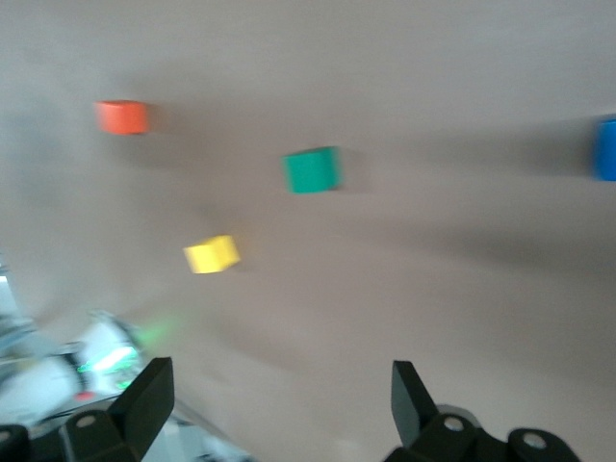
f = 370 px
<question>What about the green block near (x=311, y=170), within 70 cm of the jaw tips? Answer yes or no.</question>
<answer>Yes</answer>
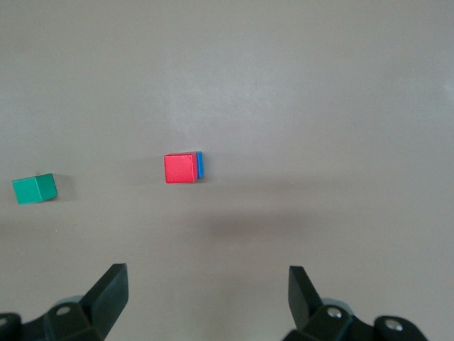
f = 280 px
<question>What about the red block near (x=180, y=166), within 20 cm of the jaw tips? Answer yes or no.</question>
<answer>No</answer>
